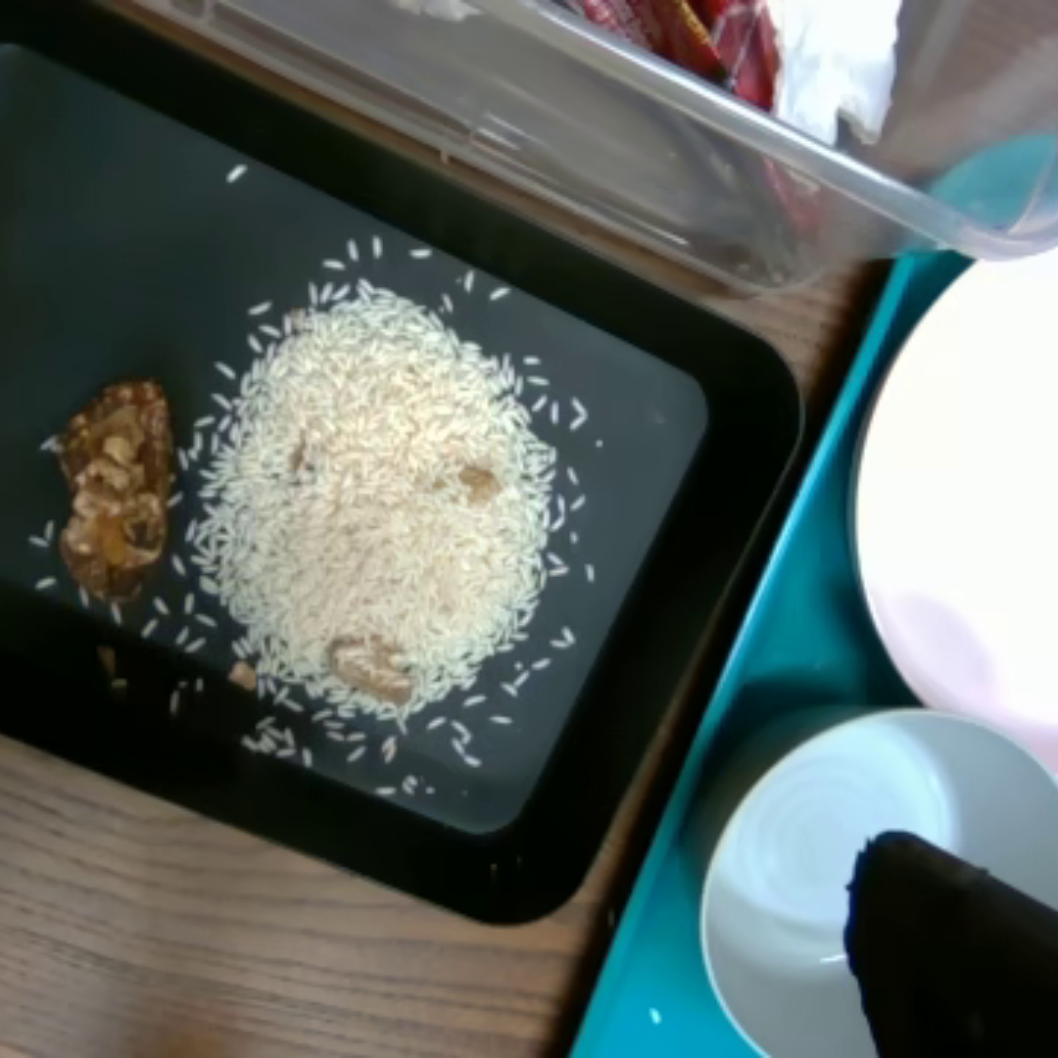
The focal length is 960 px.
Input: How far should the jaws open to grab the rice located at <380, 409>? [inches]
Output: 4.2 inches
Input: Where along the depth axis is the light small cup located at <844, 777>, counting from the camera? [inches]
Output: 12.4 inches
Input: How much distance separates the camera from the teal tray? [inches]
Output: 12.5 inches
